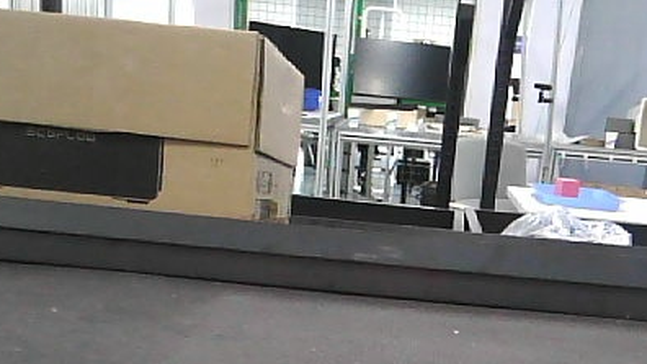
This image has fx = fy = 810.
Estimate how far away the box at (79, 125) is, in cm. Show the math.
Actual span ≈ 21.0 cm
Opposite edges: (72, 202), (90, 18)
Apparent span = √((90 − 72)² + (202 − 18)²) = 185 px
Depth = focal length × actual span / apparent span = 810 × 21.0 / 185 = 91.9 cm
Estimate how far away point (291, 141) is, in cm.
110.6
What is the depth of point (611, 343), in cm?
83.0
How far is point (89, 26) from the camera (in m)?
0.923
